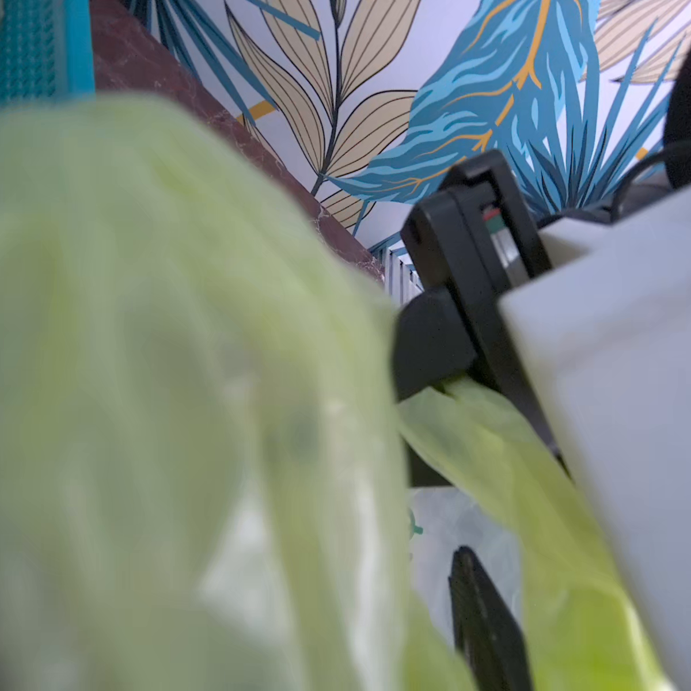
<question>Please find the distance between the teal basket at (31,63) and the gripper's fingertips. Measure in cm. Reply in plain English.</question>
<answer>Looks like 35.8 centimetres.</answer>
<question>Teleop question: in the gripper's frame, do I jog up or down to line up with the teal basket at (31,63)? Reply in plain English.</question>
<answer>It's up in the gripper's frame.</answer>
